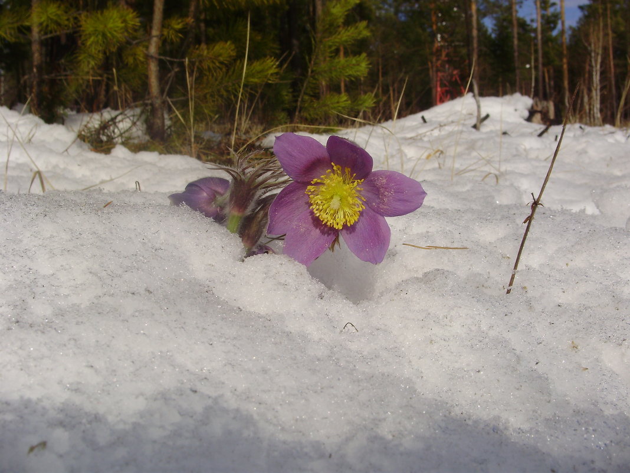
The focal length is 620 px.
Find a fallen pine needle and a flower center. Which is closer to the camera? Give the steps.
Fallen pine needle: at (436, 247), depth ≈ 28.7 cm
Flower center: at (336, 197), depth ≈ 25.3 cm
Depths: 25.3 < 28.7
Answer: flower center
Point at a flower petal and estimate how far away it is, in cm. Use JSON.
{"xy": [391, 193], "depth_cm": 25.7}
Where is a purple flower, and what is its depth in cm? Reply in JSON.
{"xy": [336, 198], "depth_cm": 25.3}
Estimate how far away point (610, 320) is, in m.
0.241
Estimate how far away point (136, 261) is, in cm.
23.6
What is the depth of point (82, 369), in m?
0.190
